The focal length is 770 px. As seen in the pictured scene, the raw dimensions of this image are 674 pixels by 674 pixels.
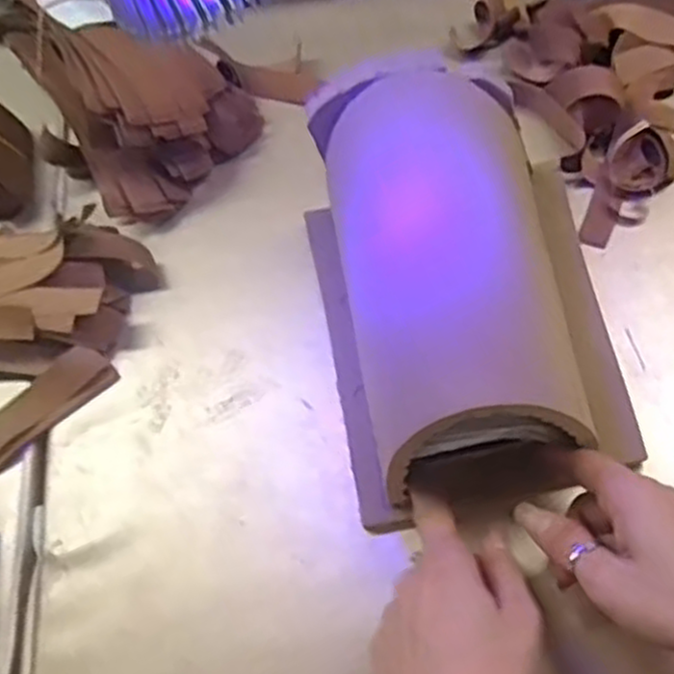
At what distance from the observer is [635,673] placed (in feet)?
1.183

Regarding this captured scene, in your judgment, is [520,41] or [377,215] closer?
[377,215]

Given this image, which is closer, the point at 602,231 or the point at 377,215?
the point at 377,215

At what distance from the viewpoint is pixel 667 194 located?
0.480 meters

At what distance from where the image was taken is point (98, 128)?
1.683 feet

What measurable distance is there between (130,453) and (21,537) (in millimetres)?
76

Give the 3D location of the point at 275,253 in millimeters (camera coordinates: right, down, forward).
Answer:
(-34, -49, 508)

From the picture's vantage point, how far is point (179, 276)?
20.57 inches

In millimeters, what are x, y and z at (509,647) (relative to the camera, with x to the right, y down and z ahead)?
(74, 134, 313)

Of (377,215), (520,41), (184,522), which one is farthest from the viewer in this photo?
(520,41)

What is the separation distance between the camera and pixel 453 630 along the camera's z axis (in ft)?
1.058

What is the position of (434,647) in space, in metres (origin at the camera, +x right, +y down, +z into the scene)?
(0.042, 0.135, 0.320)

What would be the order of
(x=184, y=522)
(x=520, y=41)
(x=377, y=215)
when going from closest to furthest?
(x=377, y=215)
(x=184, y=522)
(x=520, y=41)

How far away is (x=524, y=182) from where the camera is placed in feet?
1.547

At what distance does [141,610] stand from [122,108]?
0.283 metres

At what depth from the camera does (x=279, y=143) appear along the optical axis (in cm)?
55.1

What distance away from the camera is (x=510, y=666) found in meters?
0.305

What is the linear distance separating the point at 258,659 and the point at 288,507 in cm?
8.2

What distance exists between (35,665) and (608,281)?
38.7 centimetres

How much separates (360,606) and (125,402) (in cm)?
18.9

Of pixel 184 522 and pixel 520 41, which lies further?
pixel 520 41

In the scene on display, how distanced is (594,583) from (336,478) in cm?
17.0

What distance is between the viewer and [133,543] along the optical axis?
0.446 metres
